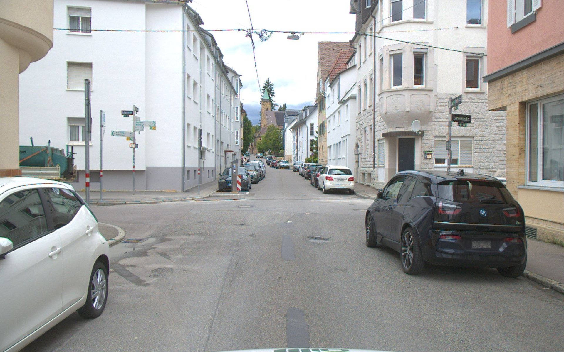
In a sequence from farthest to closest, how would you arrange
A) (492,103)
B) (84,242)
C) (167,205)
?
(167,205) > (492,103) > (84,242)

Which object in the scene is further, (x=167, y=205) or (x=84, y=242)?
(x=167, y=205)

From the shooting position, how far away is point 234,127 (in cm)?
5777

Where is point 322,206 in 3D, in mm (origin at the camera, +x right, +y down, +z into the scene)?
(1458, 1275, 19008)

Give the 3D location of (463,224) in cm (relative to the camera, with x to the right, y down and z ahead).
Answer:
(254, 70, 678)

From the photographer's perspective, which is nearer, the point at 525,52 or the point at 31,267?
the point at 31,267

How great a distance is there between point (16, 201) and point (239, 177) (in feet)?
70.1

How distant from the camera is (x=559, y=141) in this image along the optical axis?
1085cm

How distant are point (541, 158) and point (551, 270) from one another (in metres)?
4.43

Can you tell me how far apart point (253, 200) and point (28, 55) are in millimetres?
12198

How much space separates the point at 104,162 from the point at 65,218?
22218 mm

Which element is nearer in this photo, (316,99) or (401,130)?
(401,130)

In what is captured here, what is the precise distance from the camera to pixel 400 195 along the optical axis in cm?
848

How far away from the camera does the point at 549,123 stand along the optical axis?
1107 cm

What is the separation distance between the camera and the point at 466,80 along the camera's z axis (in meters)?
25.4

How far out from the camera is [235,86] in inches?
2314

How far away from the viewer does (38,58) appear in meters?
10.9

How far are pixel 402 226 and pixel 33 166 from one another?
15.0m

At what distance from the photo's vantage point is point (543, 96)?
1086cm

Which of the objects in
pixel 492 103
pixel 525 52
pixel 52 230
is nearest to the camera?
pixel 52 230

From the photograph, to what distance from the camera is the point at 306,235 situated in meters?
11.2

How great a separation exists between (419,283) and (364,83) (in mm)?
28763

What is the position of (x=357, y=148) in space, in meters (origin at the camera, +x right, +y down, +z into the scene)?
(5.51, -1.82, 36.69)
